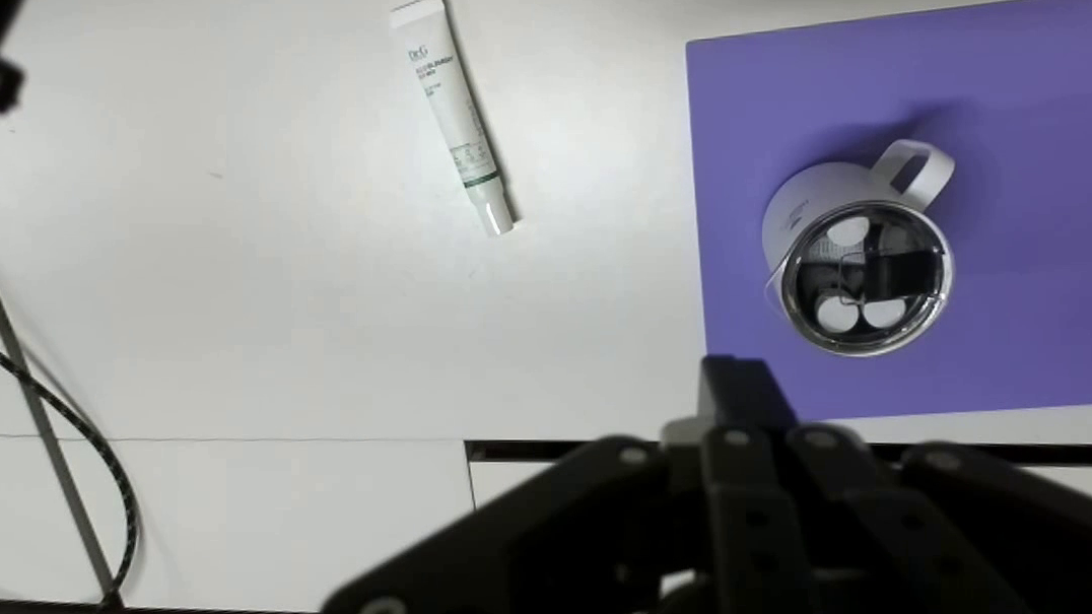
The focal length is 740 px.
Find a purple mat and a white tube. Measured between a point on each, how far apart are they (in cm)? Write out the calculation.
Purple mat: at (1078, 228), depth: about 45.4 cm
White tube: at (454, 113), depth: about 44.3 cm
Difference across the image: about 38.4 cm
Depth difference = 45.4 - 44.3 = 1.1 cm
Distance = sqrt(difference across the image^2 + depth difference^2) = sqrt(38.4^2 + 1.1^2) = 38.4 cm
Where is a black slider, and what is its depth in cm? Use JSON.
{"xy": [900, 274], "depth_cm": 37.9}
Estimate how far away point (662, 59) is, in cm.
43.6
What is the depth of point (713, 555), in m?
0.091
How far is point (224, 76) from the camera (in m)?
0.465
